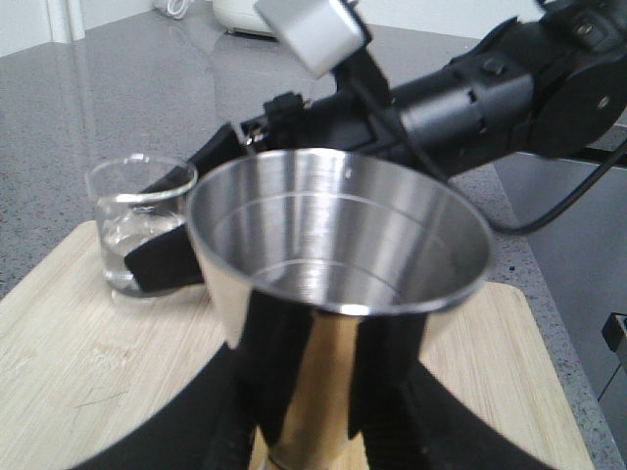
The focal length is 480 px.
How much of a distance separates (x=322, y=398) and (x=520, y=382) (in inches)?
7.47

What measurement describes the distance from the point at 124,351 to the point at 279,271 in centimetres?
14.9

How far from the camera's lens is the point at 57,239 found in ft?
1.053

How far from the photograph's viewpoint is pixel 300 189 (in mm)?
109

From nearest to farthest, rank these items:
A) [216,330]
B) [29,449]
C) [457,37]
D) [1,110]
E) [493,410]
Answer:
1. [29,449]
2. [493,410]
3. [216,330]
4. [1,110]
5. [457,37]

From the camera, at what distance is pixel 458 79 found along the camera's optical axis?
24.3cm

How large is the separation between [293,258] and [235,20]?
88.3 cm

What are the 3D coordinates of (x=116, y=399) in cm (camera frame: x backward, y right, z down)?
(-20.5, -8.3, 7.7)

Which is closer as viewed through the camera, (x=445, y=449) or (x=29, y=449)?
(x=445, y=449)

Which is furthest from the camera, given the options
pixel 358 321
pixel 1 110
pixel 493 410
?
pixel 1 110

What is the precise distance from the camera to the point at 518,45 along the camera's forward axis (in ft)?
0.834

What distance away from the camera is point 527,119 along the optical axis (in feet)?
0.801

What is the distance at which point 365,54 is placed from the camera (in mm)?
215

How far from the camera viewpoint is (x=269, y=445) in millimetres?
100

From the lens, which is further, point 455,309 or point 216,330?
point 216,330

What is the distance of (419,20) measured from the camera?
1192 mm

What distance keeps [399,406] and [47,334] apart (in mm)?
204

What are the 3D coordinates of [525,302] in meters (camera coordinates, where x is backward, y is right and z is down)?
(-0.287, 0.125, 0.051)

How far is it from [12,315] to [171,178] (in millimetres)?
101

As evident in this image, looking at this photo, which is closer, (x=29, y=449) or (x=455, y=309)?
(x=455, y=309)

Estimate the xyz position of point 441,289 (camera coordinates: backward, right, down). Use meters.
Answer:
(-0.089, 0.023, 0.014)

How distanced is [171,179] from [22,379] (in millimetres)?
111

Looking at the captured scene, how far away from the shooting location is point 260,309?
67 millimetres
